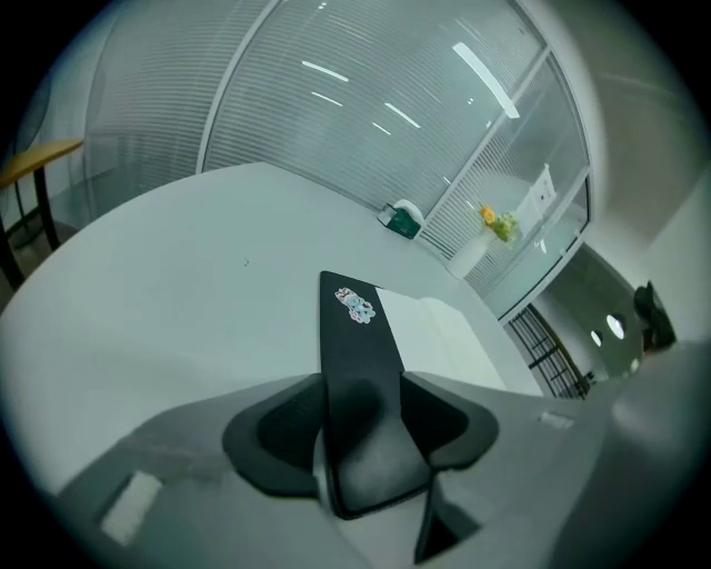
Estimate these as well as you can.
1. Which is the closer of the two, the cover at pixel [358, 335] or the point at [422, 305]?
It's the cover at pixel [358, 335].
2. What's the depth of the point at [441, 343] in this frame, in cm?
Looks like 19.9 centimeters.
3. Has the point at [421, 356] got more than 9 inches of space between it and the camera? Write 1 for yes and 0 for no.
0
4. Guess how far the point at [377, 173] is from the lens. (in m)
Looks like 0.633 meters.
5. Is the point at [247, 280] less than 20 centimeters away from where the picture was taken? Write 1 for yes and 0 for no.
1
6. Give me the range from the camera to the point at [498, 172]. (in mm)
About 636 millimeters from the camera.
